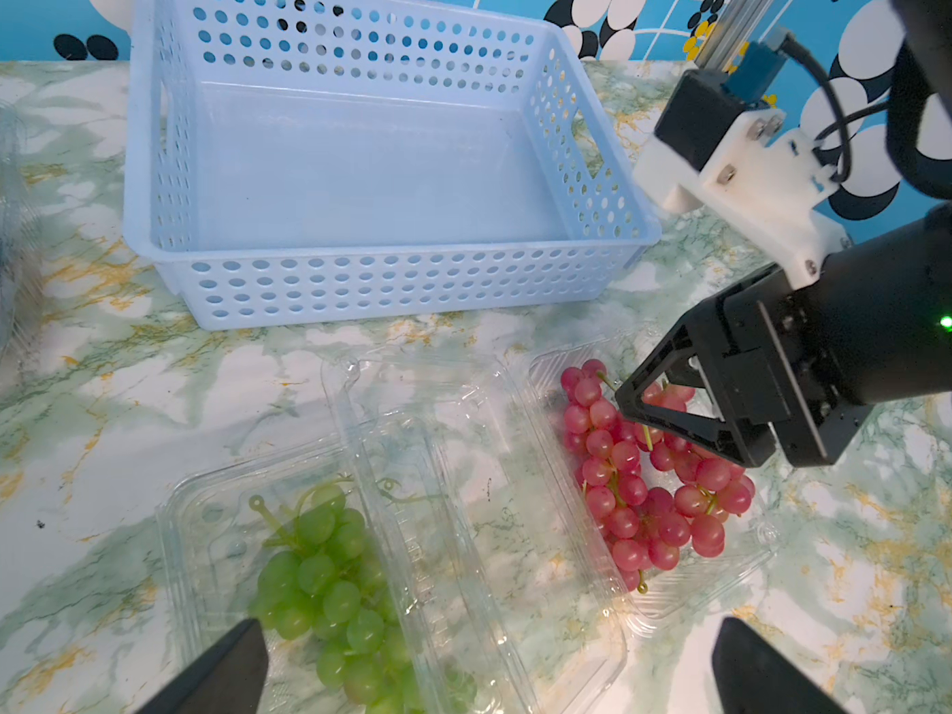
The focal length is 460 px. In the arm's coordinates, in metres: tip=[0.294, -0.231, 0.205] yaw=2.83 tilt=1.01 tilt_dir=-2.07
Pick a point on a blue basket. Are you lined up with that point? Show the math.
Blue basket: at (375, 157)
Spot straight below the gripper: (389, 654)
Error right in the picture ≈ -0.046 m
Error up in the picture ≈ 0.367 m
Picture right, in the arm's axes = (cos(yaw), sin(yaw)) = (cos(2.83), sin(2.83)) = (-0.952, 0.307)
Picture up, in the arm's axes = (-sin(yaw), cos(yaw)) = (-0.307, -0.952)
Move = error right × picture right + error up × picture up = -0.046 × (-0.952, 0.307) + 0.367 × (-0.307, -0.952) = (-0.069, -0.364) m
New position = tip + move = (0.294, -0.231) + (-0.069, -0.364) = (0.225, -0.595) m
Distance to move = √((-0.069)² + (-0.364)²) = 0.370 m
Lined up (within 0.02 m)? 0.370 ≥ 0.02, so no
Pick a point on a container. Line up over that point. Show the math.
Container: at (684, 588)
Spot straight below the gripper: (389, 654)
Error right in the picture ≈ 0.204 m
Error up in the picture ≈ 0.038 m
Picture right, in the arm's axes = (cos(yaw), sin(yaw)) = (cos(2.83), sin(2.83)) = (-0.952, 0.307)
Picture up, in the arm's axes = (-sin(yaw), cos(yaw)) = (-0.307, -0.952)
Move = error right × picture right + error up × picture up = 0.204 × (-0.952, 0.307) + 0.038 × (-0.307, -0.952) = (-0.206, 0.026) m
New position = tip + move = (0.294, -0.231) + (-0.206, 0.026) = (0.088, -0.205) m
Distance to move = √((-0.206)² + 0.026²) = 0.208 m
Lined up already (within 0.02 m)? 0.208 ≥ 0.02, so no
